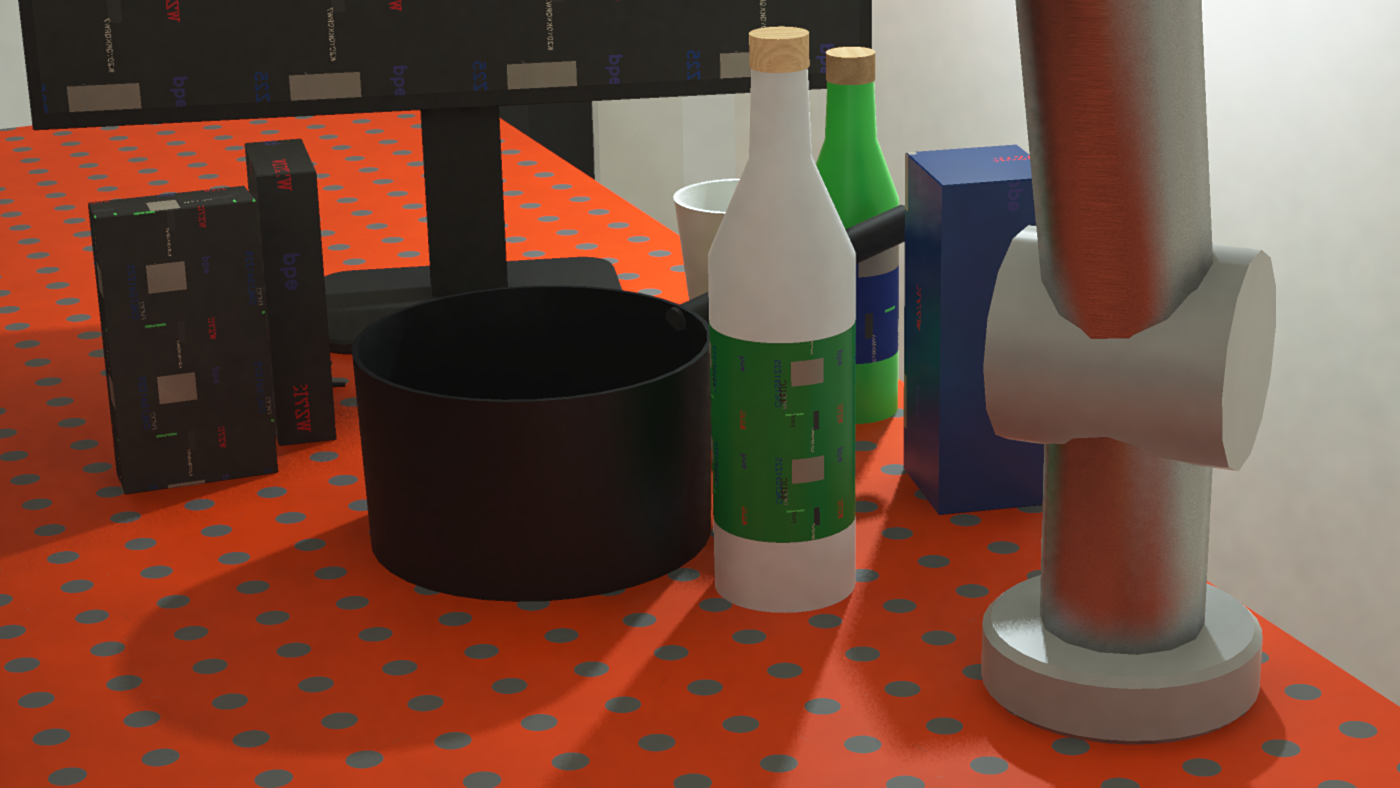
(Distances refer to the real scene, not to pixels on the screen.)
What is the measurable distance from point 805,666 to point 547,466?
17.4cm

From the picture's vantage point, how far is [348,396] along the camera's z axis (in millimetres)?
1673

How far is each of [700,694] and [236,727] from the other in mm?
226

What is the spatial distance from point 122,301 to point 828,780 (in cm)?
55.2

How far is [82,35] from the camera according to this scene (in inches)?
68.25

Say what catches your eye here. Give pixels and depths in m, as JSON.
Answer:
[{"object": "bottle", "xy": [782, 358], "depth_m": 1.295}]

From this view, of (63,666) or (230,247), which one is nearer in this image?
(63,666)

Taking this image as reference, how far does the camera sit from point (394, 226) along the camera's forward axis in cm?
204.9

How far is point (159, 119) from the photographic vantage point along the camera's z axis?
176.0 centimetres

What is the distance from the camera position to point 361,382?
4.525 ft

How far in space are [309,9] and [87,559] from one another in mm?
484

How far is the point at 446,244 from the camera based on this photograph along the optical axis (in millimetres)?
1828

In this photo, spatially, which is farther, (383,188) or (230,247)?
(383,188)

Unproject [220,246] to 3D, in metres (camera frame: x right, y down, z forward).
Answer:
(-0.280, -0.086, 1.490)

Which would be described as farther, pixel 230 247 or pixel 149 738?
pixel 230 247

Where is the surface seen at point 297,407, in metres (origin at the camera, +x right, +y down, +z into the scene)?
(-0.250, 0.008, 1.584)

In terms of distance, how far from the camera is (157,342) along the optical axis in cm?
149.6

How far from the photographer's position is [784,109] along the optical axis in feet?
4.182
